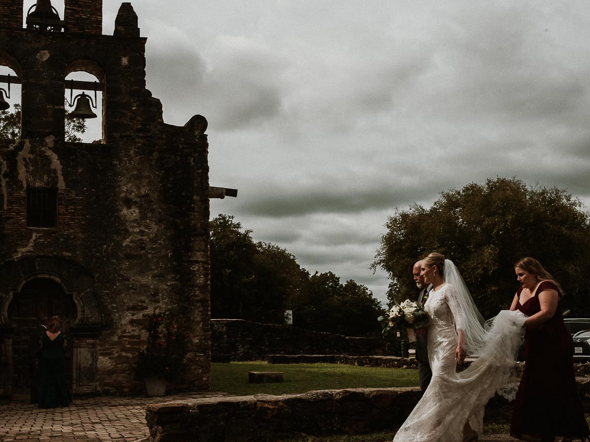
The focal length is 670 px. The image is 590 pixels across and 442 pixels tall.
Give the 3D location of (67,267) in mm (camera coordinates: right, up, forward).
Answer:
(-5170, -1064, 14933)

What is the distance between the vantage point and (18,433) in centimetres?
924

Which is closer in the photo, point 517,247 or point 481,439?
point 481,439

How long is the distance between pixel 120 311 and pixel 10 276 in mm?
2517

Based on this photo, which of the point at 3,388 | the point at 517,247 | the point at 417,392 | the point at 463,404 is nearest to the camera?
the point at 463,404

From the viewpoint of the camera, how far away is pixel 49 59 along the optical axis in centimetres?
1548

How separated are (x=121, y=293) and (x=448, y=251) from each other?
25.6 meters

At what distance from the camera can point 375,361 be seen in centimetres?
2404

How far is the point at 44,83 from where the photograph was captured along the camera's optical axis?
50.5 feet

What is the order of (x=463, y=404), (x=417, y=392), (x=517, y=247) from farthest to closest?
(x=517, y=247) → (x=417, y=392) → (x=463, y=404)

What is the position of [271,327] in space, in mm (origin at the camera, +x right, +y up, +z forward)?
(-1058, -4702, 29347)

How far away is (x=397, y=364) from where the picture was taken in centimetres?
2261

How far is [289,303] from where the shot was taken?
53.0m

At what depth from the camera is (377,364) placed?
23.9 meters

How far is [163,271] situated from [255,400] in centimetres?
829

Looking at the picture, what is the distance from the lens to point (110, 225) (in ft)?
50.4

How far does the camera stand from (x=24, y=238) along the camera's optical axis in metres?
14.8

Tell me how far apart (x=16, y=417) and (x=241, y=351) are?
17.4 metres

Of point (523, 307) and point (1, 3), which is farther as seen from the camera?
point (1, 3)

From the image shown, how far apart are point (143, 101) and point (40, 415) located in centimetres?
774

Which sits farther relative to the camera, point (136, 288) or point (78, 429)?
point (136, 288)

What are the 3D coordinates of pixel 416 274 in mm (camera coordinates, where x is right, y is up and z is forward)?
(1408, -622, 7835)

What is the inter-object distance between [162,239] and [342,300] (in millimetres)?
52283
